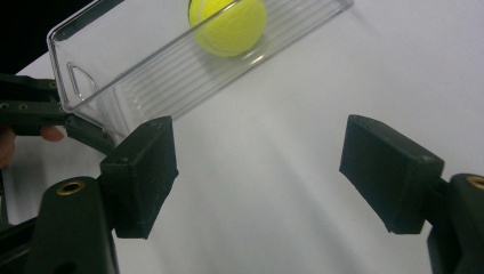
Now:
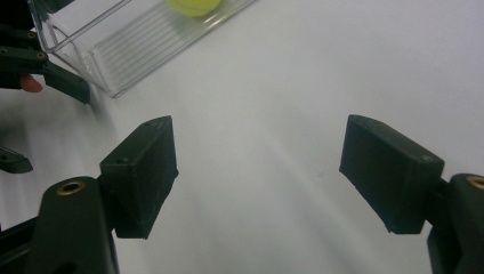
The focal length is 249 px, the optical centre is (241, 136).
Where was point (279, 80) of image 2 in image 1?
[324, 145]
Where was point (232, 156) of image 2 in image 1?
[269, 237]
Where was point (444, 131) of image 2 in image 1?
out of view
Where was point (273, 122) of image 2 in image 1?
[317, 199]
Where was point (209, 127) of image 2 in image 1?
[243, 195]
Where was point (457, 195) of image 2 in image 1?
on the gripper
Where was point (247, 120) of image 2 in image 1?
[286, 192]
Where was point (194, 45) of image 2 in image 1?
[225, 88]
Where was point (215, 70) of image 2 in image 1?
[249, 123]
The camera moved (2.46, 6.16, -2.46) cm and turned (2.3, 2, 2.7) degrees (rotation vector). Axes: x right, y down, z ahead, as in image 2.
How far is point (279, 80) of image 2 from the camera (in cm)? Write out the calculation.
Match in image 1: (324, 145)
Lens distortion: small
Without the rotation = (324, 145) rotated by (-2.3, -2, -2.7) degrees = (315, 151)
Disparity in y = 151 - 80 = 71 px
Pixels from centre = 151 - 136 = 15 px
Depth = (focal length * move down - pixels from centre * move ahead) / disparity = (249 * 6.16 - 15 * (-2.46)) / 71 = (1533.84 - (-36.9)) / 71 = 1570.74 / 71 = 22.1 cm
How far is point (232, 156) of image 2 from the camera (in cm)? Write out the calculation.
Match in image 1: (269, 237)
Lens distortion: small
Without the rotation = (269, 237) rotated by (-2.3, -2, -2.7) degrees = (266, 247)
Disparity in y = 247 - 156 = 91 px
Pixels from centre = 247 - 136 = 111 px
Depth = (focal length * move down - pixels from centre * move ahead) / disparity = (249 * 6.16 - 111 * (-2.46)) / 91 = (1533.84 - (-273.06)) / 91 = 1806.9 / 91 = 19.9 cm
